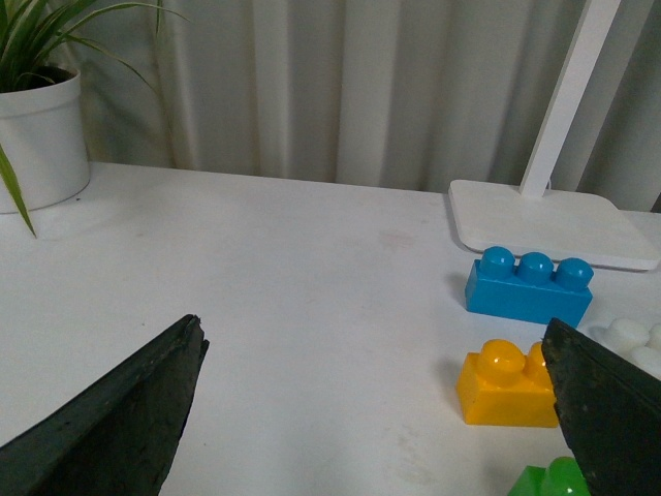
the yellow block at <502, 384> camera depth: 0.265 m
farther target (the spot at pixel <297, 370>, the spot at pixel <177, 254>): the spot at pixel <177, 254>
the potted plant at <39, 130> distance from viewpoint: 0.464 m
